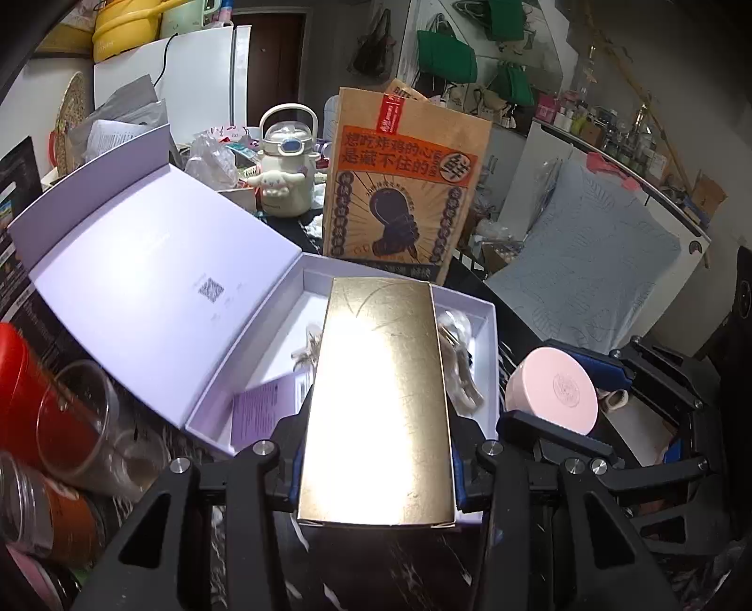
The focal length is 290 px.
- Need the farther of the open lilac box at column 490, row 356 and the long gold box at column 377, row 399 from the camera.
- I'd go with the open lilac box.
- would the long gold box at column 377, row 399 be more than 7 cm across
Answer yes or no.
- no
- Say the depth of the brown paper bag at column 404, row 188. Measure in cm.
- About 26.8 cm.
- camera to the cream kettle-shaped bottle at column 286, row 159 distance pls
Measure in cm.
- That's 37.6 cm.
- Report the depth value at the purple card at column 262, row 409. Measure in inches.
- Depth: 7.9 in.
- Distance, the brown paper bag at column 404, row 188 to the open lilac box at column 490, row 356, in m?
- My estimate is 0.186 m.
